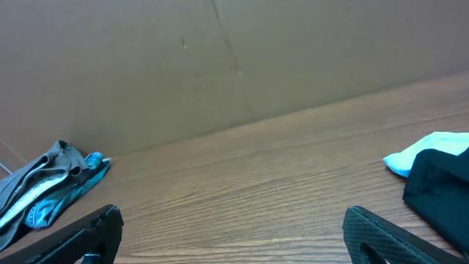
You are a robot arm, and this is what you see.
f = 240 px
Prompt: Is the light blue garment at (450, 142) positioned less than 24 centimeters from the arm's fingertips?
Response: No.

